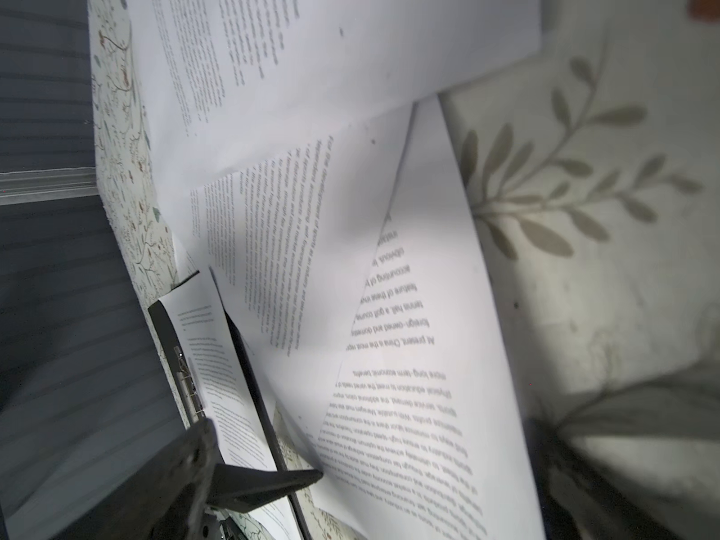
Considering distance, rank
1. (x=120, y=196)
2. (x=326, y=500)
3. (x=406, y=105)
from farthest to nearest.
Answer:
1. (x=120, y=196)
2. (x=326, y=500)
3. (x=406, y=105)

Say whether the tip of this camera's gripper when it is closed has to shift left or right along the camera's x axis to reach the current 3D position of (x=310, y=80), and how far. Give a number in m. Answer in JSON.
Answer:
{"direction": "left", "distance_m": 0.021}

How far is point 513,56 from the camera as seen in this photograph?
6.9cm

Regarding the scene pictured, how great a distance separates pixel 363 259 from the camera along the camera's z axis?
126 mm

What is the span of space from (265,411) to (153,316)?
458mm

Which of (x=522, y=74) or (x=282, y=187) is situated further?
(x=282, y=187)

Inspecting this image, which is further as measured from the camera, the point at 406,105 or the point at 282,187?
the point at 282,187

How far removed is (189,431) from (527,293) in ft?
0.331

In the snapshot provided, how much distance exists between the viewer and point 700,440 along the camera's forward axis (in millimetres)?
64

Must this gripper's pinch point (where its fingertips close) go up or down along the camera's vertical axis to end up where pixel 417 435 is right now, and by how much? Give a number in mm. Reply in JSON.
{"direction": "down", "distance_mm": 19}

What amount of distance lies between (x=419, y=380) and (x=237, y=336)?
0.669 feet

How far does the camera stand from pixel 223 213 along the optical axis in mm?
220

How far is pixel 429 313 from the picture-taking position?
109 millimetres

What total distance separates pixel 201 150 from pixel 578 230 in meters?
0.227

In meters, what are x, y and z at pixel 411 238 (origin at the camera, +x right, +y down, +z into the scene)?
(0.018, -0.010, 0.105)

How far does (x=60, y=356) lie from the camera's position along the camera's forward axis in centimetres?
66.9

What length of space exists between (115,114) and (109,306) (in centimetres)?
51.6

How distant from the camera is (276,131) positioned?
0.144 meters

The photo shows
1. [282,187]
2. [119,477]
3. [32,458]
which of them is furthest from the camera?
[119,477]

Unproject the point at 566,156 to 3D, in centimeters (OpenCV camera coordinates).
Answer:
(4.7, -2.4, 6.7)

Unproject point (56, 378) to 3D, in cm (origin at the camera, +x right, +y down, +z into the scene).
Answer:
(-63.7, 21.4, 66.0)

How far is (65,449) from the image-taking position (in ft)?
2.137

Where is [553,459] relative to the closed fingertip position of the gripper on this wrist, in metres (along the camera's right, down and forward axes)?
(0.049, -0.002, -0.017)

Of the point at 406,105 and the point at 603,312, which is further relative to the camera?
the point at 406,105

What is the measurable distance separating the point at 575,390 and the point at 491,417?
30 millimetres

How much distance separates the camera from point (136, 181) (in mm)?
398

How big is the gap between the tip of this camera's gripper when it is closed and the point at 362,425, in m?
0.073
